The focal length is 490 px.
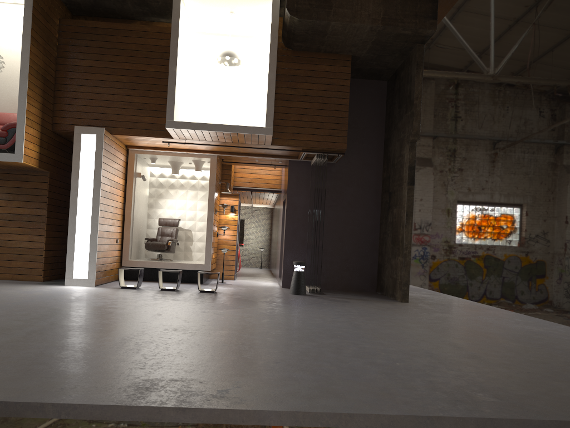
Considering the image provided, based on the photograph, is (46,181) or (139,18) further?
(139,18)

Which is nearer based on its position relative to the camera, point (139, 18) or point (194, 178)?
point (139, 18)

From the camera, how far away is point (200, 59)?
1096 centimetres

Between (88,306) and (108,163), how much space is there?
4.07m

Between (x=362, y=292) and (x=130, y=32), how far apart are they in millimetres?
7572

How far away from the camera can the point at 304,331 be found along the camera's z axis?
582 cm

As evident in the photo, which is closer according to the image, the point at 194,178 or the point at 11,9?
the point at 11,9

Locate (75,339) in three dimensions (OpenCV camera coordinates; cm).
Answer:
(-198, 95, 466)

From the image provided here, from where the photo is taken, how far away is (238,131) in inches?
365

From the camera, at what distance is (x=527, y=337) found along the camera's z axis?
6227mm

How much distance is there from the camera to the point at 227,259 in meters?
13.1

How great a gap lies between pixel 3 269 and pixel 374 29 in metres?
8.60

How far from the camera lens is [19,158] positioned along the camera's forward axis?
28.9ft

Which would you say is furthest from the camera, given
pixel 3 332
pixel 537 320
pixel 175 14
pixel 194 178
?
pixel 194 178

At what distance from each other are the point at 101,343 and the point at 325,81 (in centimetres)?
760

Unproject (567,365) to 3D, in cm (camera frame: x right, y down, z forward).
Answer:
(269, 121, 470)

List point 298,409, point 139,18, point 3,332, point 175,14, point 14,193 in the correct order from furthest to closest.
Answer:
point 139,18 → point 14,193 → point 175,14 → point 3,332 → point 298,409

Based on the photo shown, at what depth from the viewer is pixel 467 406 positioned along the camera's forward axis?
3.26 m

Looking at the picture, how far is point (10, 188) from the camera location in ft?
32.5

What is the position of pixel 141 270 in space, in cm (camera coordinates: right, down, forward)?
(-279, 61, 961)

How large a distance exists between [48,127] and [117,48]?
2.13m

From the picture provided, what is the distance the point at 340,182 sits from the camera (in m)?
11.7

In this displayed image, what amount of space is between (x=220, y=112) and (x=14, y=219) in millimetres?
4795
